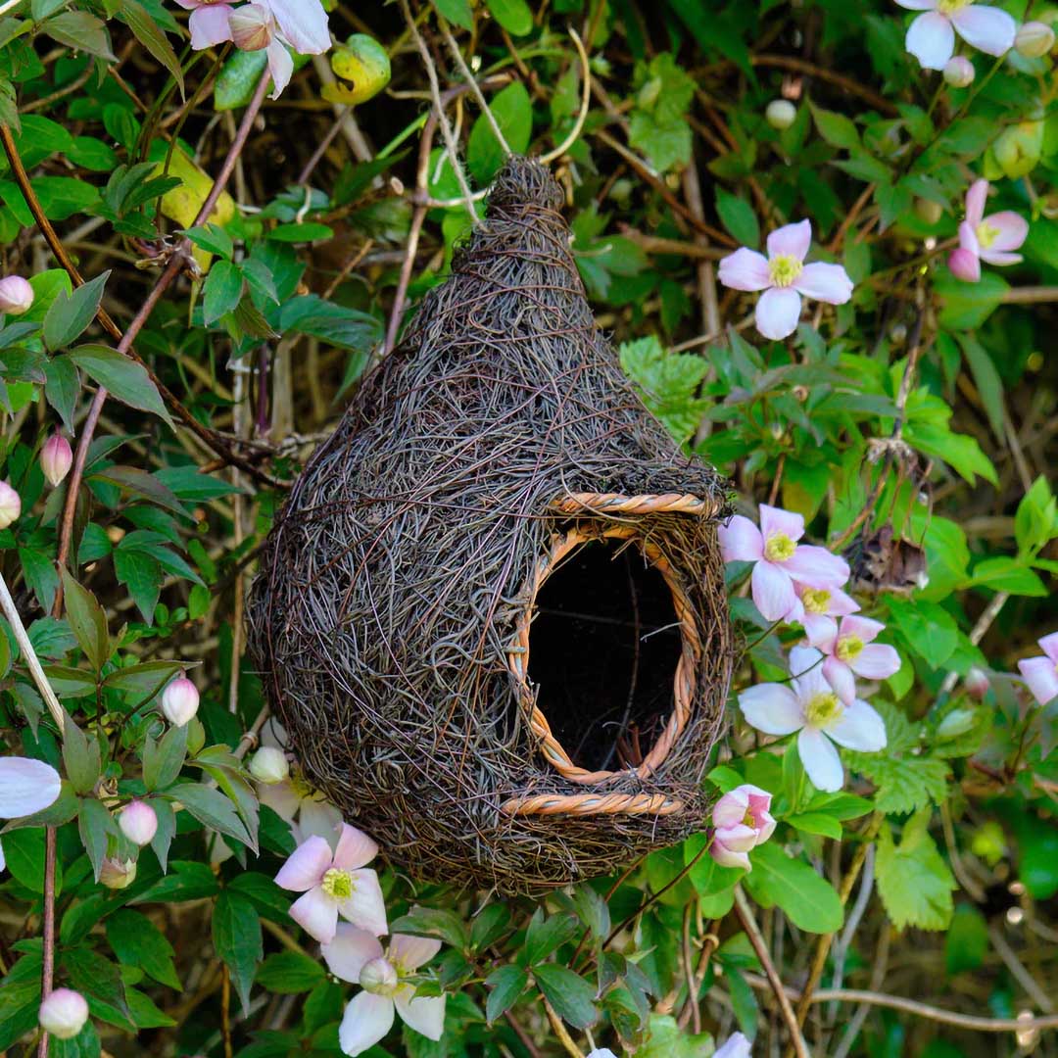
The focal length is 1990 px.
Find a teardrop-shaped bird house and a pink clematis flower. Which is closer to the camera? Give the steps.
Teardrop-shaped bird house: pixel (500, 586), depth ≈ 65.6 cm
Pink clematis flower: pixel (814, 718), depth ≈ 74.5 cm
Comparison: 65.6 < 74.5
Closer to the camera: teardrop-shaped bird house
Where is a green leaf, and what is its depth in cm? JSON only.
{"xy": [238, 939], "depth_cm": 70.9}
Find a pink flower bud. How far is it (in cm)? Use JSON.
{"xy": [741, 824], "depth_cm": 70.6}
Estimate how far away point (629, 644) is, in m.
0.793
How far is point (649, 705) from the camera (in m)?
0.757
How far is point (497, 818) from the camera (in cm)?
65.3
